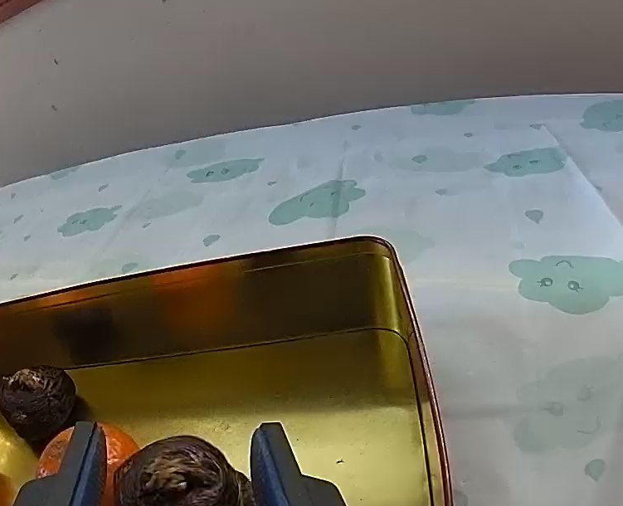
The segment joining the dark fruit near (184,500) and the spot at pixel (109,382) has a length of 13.3 cm.
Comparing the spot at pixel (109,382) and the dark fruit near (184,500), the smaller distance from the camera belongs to the dark fruit near (184,500).
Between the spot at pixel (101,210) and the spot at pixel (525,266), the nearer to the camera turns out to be the spot at pixel (525,266).
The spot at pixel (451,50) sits 52.6 cm from the camera.
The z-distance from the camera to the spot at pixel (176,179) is 43.7 cm.
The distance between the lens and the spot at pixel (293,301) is 21.8 cm.
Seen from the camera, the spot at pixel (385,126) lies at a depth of 43.2 cm.
